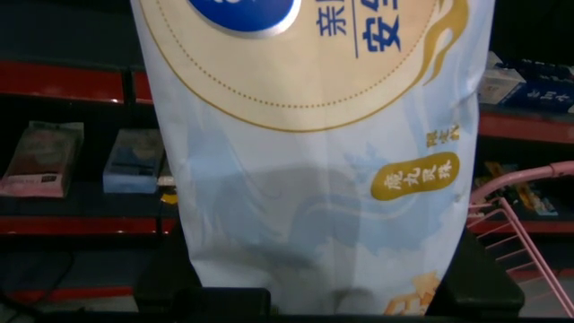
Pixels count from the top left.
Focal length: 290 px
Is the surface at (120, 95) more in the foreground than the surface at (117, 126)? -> yes
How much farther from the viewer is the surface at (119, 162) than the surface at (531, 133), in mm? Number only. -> 166
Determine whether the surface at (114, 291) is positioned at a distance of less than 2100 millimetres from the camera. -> yes
